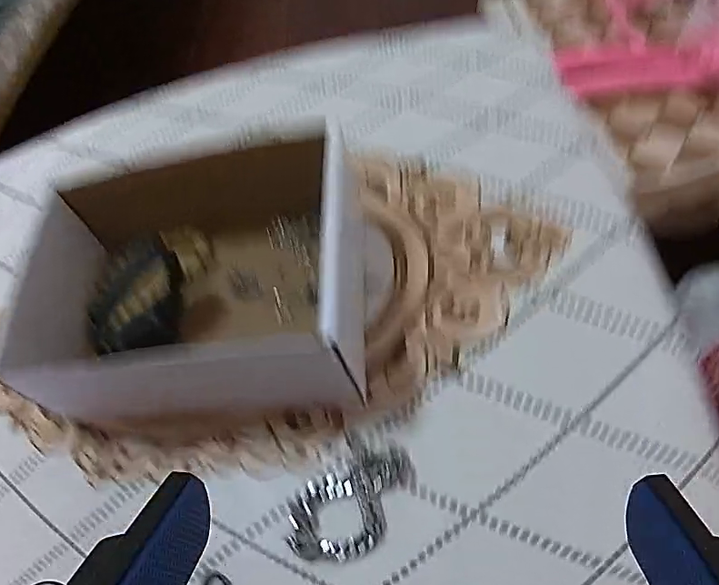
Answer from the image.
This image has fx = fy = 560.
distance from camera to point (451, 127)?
35.6 centimetres
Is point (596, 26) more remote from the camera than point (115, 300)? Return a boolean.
True
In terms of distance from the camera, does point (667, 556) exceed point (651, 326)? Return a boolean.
False
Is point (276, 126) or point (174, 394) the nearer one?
Point (174, 394)
